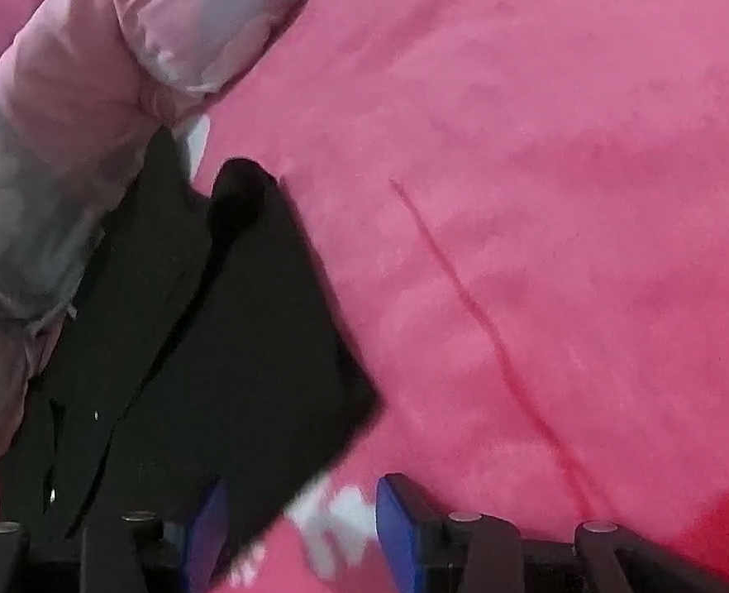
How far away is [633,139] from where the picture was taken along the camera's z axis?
14.1 centimetres

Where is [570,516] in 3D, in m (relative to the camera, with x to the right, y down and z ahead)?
(0.043, 0.044, 0.117)

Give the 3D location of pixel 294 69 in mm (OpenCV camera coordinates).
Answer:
(-37, -129, 337)

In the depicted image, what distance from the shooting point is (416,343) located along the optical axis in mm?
172

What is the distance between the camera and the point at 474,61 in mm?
204

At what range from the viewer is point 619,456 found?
11.5cm

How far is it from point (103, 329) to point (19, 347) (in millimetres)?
215

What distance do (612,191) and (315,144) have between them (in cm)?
16.2

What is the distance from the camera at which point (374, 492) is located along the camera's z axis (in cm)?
16.1

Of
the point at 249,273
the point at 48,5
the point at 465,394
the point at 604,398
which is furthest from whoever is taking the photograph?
the point at 48,5

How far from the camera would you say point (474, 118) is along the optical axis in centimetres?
19.2

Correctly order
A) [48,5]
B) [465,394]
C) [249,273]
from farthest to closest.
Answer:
[48,5] > [249,273] > [465,394]

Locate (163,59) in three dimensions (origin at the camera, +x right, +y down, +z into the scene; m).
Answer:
(-0.135, -0.166, 0.397)

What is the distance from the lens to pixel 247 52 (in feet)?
1.279

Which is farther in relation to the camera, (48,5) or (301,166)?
(48,5)

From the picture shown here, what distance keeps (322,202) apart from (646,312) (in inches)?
5.94

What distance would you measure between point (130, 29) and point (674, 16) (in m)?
0.353

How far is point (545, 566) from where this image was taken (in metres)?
0.086

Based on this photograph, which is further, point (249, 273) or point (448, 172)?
point (249, 273)

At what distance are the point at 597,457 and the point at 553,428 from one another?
0.014 m

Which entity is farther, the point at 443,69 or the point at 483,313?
the point at 443,69

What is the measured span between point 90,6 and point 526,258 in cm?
35.8

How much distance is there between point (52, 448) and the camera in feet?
1.417
